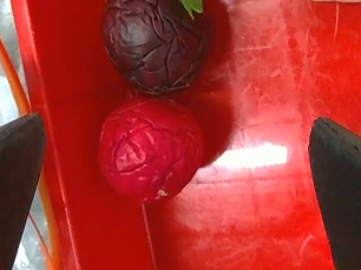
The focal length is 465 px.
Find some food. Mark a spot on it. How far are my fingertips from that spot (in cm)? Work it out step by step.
Where the fingertips would meet: at (173, 128), depth ≈ 14.9 cm
Food: at (148, 150), depth ≈ 26.1 cm
Ahead = object depth - fingertip depth = 26.1 - 14.9 = 11.2 cm
Right of the fingertips ≈ -1.8 cm
Down from the fingertips ≈ 2.6 cm
Total distance = √(ahead² + right² + down²) = √(11.2² + (-1.8)² + 2.6²) = 11.6 cm
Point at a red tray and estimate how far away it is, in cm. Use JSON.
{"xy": [299, 180], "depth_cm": 29.5}
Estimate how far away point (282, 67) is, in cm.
29.0
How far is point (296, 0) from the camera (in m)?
0.28
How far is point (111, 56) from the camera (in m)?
0.27
